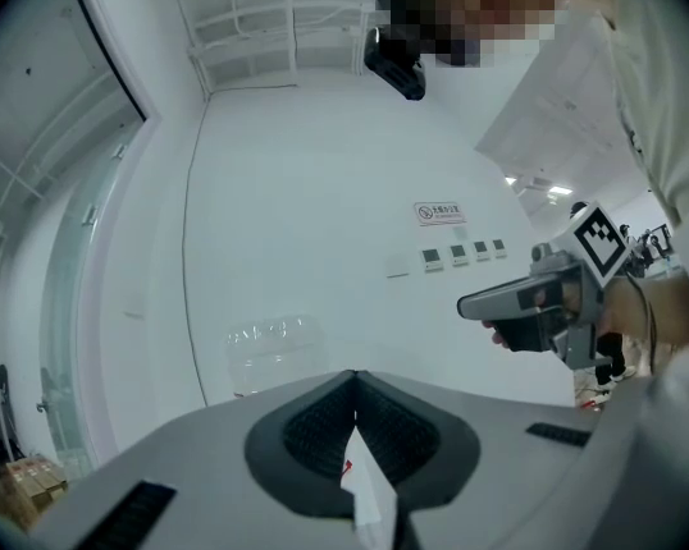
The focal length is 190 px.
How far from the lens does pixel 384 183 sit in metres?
0.792

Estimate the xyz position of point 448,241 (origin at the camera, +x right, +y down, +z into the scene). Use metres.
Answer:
(0.442, -0.146, 0.755)

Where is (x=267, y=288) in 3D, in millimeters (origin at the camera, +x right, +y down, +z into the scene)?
(-263, 45, 630)

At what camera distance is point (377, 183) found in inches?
30.99

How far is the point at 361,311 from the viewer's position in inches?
25.43

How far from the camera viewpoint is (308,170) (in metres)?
0.768

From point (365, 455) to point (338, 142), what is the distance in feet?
4.301

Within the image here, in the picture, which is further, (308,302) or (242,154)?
(242,154)

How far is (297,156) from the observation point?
2.570 feet

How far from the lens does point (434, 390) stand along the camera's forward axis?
3.09 inches

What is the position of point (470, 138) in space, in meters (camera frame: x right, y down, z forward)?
(0.829, -0.911, 0.990)

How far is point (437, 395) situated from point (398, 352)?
611 mm

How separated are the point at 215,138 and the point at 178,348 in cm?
99.8

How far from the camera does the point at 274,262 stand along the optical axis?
0.655 m

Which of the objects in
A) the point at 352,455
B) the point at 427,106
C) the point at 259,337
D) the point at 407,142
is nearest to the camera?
the point at 259,337

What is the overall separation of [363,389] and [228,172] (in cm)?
97.4

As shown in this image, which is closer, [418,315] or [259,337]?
[259,337]

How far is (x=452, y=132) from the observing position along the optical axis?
38.43 inches

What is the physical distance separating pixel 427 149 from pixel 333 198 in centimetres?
63.3

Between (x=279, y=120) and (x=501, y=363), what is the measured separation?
62.39 inches

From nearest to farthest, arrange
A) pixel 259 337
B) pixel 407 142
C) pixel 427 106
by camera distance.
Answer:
pixel 259 337
pixel 407 142
pixel 427 106

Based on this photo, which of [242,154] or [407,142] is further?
[407,142]

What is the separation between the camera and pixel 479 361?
644 millimetres
